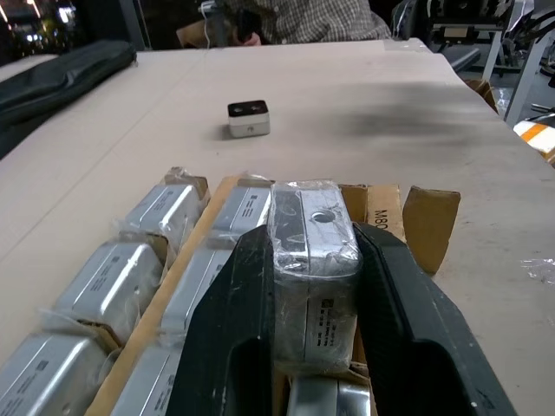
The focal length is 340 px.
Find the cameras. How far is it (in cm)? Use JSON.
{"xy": [311, 261], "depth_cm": 8.0}
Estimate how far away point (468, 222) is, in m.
0.214
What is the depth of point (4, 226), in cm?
25.6
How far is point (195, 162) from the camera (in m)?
0.311
